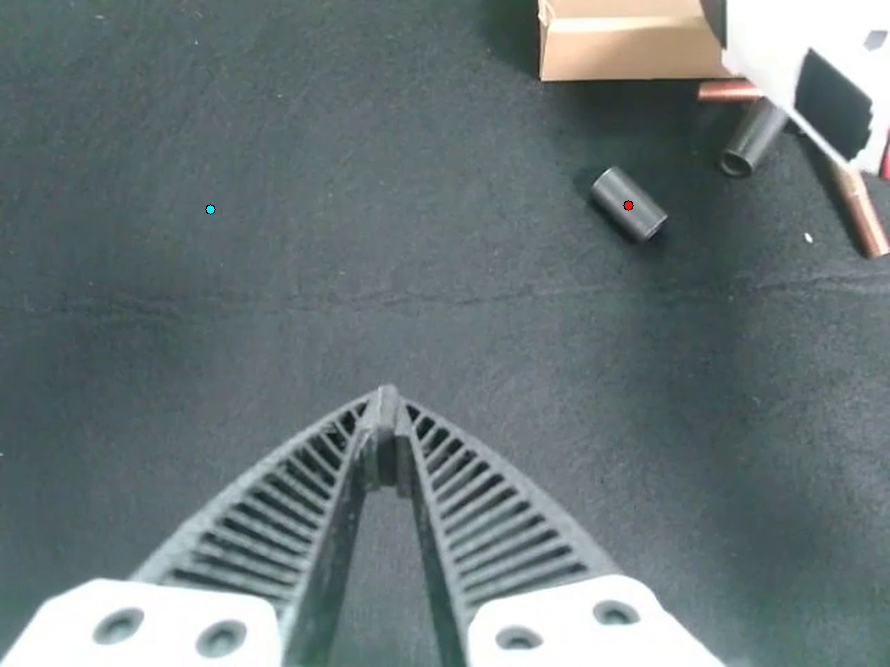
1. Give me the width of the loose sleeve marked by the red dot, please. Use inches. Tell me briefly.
About 0.7 in, judging by the image.
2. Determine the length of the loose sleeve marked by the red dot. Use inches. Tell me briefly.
I'd say 1.4 in.
